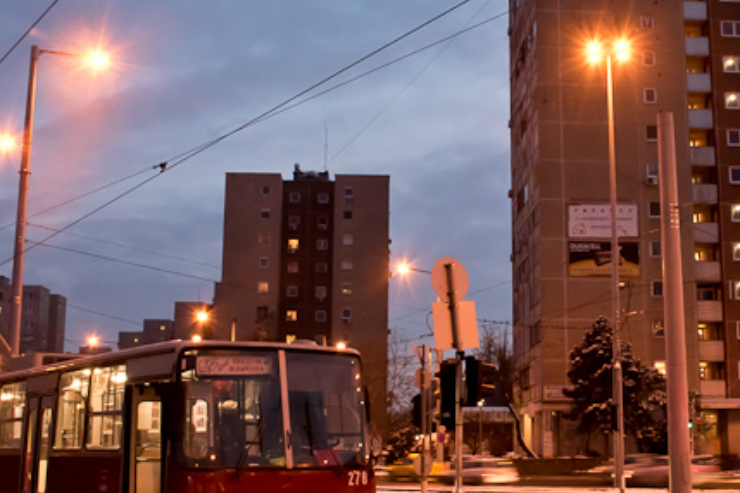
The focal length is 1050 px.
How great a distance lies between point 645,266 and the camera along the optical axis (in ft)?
206

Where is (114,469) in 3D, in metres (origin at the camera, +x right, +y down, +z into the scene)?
(-2.71, 2.39, 11.58)

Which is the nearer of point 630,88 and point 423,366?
point 423,366

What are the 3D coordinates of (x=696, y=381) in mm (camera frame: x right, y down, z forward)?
(19507, 8128, 61353)

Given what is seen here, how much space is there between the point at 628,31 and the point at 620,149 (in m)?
7.52

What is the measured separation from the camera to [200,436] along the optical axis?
35.2 feet

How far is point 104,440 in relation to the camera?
12045 millimetres

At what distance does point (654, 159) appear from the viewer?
62.6 m

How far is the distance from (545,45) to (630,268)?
48.0 ft

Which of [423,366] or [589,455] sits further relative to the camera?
[589,455]

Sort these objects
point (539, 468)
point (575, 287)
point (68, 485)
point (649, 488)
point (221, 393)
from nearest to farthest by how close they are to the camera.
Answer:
point (221, 393) < point (68, 485) < point (649, 488) < point (539, 468) < point (575, 287)

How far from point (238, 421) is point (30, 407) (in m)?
4.95

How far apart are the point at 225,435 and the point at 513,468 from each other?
123ft

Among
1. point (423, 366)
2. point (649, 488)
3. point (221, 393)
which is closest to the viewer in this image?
point (221, 393)

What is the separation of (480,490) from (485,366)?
24141 millimetres

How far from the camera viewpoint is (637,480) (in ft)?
121

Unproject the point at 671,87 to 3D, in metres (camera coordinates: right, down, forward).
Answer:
(18.84, -9.96, 63.69)

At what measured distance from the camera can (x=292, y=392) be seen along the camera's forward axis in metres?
11.2

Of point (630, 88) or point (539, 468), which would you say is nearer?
point (539, 468)

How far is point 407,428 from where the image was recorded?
218ft

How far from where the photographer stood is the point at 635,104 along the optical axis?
63382 mm

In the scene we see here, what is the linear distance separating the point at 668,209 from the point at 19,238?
49.2 ft

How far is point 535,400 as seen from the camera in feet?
210
